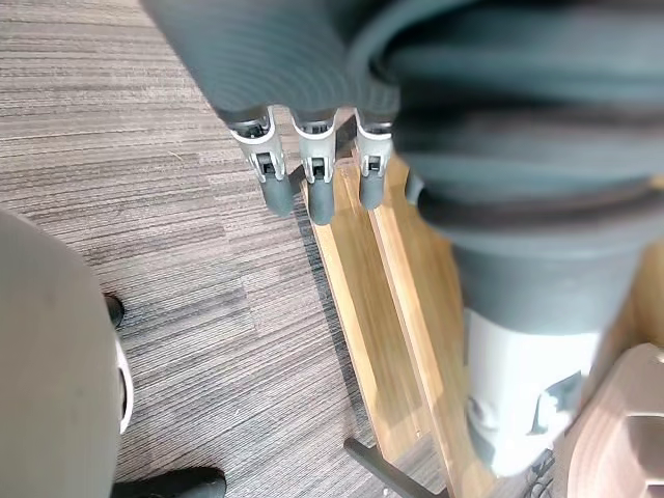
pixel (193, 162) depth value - 52 centimetres
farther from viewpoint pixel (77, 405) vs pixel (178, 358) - pixel (178, 358)
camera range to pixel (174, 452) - 48 centimetres
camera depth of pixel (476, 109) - 4 centimetres
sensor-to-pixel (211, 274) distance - 52 centimetres
